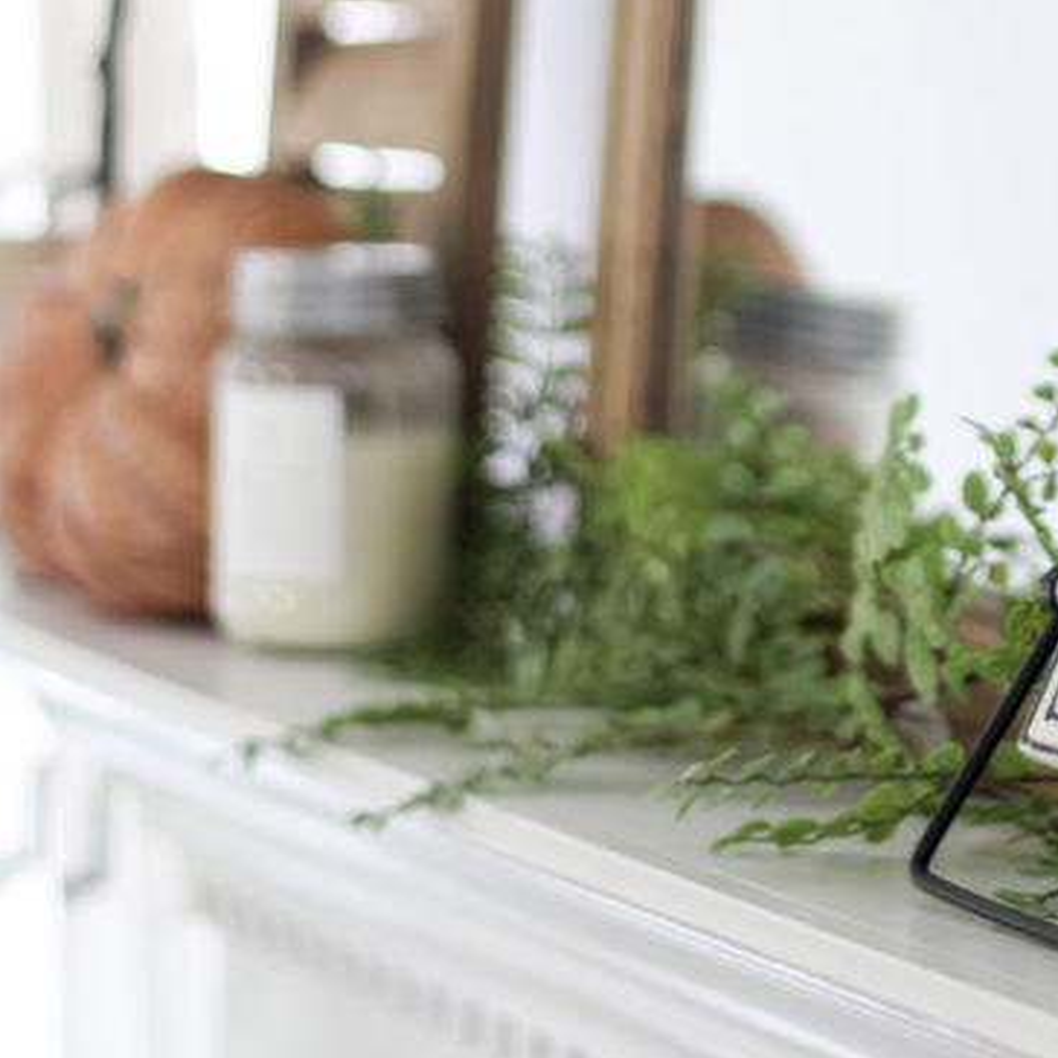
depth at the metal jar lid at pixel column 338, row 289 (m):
1.38
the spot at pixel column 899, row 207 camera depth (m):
1.33
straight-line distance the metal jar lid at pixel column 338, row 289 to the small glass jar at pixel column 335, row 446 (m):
0.05
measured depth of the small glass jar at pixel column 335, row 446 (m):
1.38
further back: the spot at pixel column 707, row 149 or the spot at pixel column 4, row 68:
spot at pixel column 4, row 68
